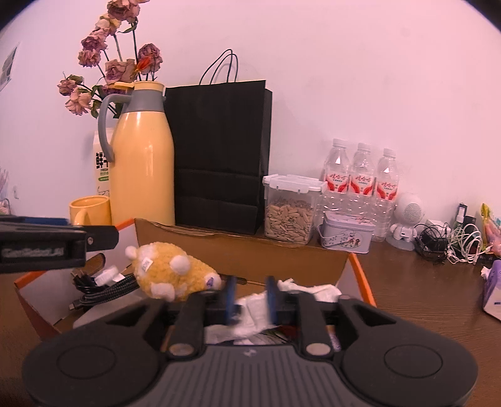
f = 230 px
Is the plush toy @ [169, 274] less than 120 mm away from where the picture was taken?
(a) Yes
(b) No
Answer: b
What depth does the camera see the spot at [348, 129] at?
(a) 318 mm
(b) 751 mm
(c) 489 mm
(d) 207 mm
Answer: c
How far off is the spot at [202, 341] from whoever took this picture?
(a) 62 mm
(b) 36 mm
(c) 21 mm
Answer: a
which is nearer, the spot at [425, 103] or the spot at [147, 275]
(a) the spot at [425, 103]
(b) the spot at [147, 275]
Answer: b
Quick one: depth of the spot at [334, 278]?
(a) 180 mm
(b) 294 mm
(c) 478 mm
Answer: b
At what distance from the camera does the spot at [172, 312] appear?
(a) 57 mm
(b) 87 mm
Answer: b
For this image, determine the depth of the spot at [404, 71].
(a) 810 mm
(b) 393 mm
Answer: b
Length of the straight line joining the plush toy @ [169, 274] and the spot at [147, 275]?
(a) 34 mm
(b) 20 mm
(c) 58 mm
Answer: b
